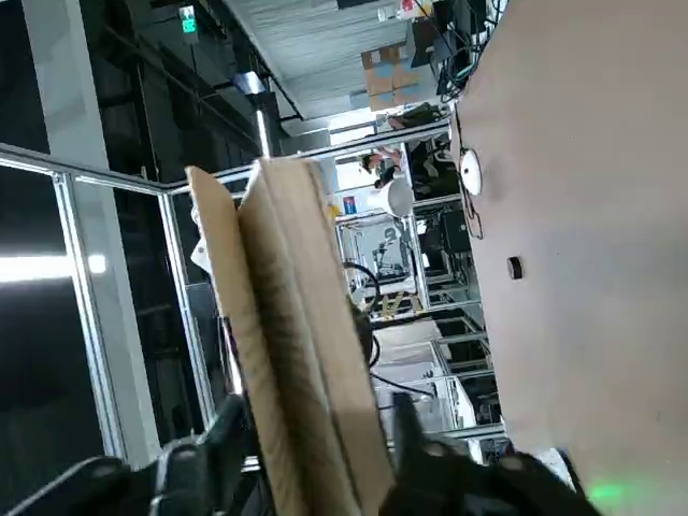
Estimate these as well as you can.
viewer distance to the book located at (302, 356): 5.4 in.
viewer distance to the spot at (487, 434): 62.1 in.
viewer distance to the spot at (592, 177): 23.1 in.
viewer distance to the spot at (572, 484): 33.8 in.
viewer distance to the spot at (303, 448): 5.8 in.
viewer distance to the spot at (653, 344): 20.1 in.
